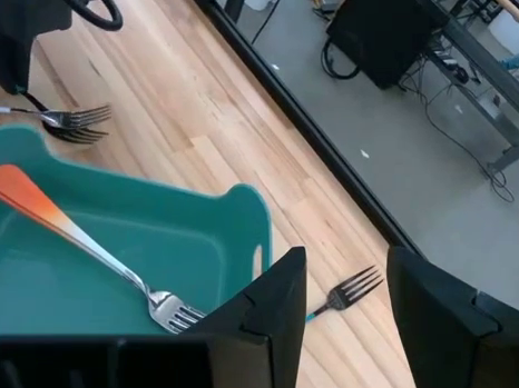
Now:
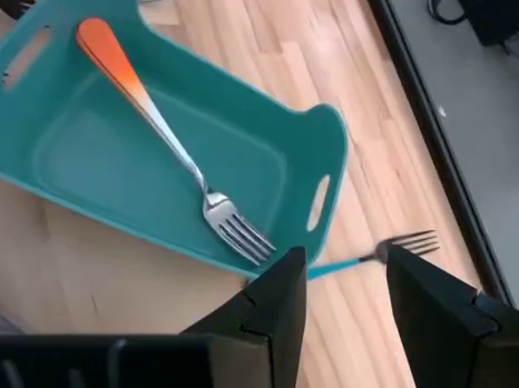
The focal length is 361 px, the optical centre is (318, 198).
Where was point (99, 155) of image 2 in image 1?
[30, 289]
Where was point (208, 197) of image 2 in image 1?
[152, 298]
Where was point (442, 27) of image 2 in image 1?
[342, 82]
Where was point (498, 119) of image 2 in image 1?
[415, 147]
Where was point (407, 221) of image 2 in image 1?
[348, 264]
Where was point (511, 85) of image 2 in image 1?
[416, 115]
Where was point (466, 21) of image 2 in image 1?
[361, 73]
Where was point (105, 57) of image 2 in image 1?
[19, 196]
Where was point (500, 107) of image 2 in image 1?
[413, 136]
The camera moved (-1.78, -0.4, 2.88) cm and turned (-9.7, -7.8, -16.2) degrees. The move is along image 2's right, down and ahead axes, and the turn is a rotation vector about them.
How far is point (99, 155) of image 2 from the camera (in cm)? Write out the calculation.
In image 1: (30, 289)
Lens distortion: small
With the camera's turn undone = (30, 289) rotated by (9.7, 7.8, 16.2) degrees = (101, 153)
Disparity in x = 101 - 99 = 2 px, too small to triangulate
Depth by eye ~ 25.7 cm
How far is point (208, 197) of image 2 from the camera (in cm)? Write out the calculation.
In image 1: (152, 298)
Lens distortion: small
With the camera's turn undone = (152, 298) rotated by (9.7, 7.8, 16.2) degrees = (199, 192)
Disparity in x = 199 - 208 = -9 px, too small to triangulate
Depth by eye ~ 27.5 cm
